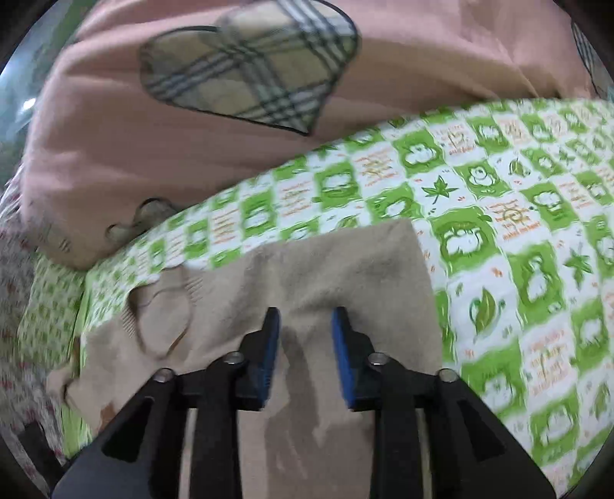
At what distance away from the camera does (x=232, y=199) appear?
0.228m

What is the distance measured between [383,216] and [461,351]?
0.343 ft

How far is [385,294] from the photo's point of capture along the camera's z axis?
11.7cm

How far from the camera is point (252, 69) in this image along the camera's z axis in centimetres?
14.3

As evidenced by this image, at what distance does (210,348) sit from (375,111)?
0.237m

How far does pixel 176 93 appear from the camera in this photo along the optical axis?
0.146 m

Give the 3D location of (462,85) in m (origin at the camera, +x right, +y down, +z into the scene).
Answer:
(0.144, -0.156, 0.140)

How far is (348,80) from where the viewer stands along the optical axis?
15.5cm

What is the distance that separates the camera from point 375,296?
119 mm

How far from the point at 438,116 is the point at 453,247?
0.135m

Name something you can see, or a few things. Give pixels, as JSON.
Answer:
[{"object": "bed", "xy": [537, 200]}]

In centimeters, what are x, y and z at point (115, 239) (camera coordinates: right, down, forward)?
(-30.5, -2.4, 29.1)

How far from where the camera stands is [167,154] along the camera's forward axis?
19.2 cm

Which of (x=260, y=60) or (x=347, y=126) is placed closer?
(x=260, y=60)

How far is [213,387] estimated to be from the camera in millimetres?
63

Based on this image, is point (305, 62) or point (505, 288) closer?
point (505, 288)

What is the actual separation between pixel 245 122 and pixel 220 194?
8.6 centimetres

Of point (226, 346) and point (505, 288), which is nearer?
point (505, 288)
